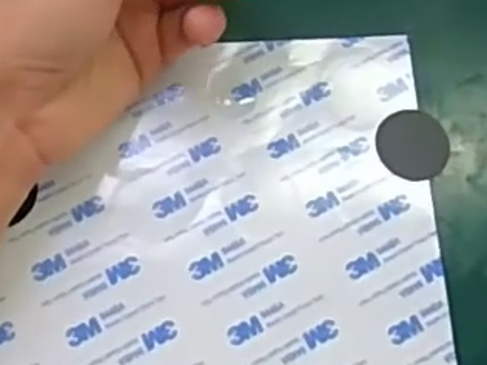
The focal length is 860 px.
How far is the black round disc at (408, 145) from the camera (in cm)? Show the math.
Endpoints: (375, 145), (450, 145)
Real span: about 3.0 cm
Apparent span = 450 - 375 = 75 px
Distance from the camera = focal length * real span / apparent span = 860 * 3.0 / 75 = 34.4 cm
